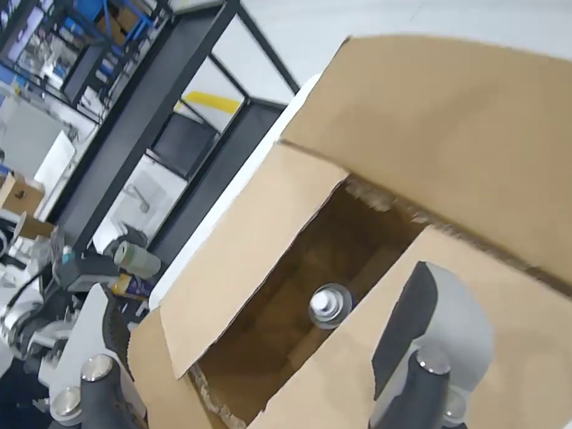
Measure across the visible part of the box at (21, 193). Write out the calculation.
Physical size ≈ 16.0 cm
Endpoints: (11, 212), (28, 180)
Apparent size = √((28 - 11)² + (212 - 180)²) = 36 px
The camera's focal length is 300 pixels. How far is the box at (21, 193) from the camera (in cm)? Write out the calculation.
Distance from the camera = focal length · physical size / apparent size = 300 · 16.0 / 36 = 133.3 cm
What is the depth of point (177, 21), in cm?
76.1
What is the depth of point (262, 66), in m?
1.78
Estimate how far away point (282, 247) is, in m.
0.25
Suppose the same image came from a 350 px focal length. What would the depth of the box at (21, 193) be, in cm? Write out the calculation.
Distance from the camera = focal length · physical size / apparent size = 350 · 16.0 / 36 = 155.6 cm
